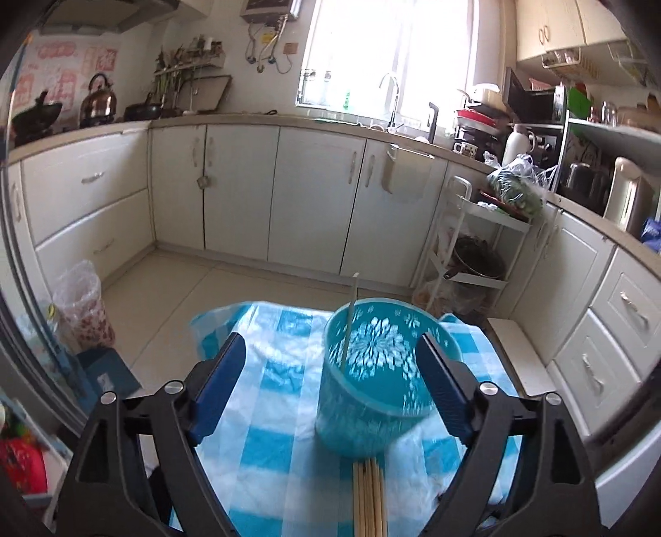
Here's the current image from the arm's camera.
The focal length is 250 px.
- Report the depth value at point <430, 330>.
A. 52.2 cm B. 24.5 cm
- B. 24.5 cm
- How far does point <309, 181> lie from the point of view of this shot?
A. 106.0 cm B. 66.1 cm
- A. 106.0 cm
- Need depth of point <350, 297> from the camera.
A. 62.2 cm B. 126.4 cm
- B. 126.4 cm
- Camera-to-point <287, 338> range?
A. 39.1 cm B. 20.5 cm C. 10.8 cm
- A. 39.1 cm
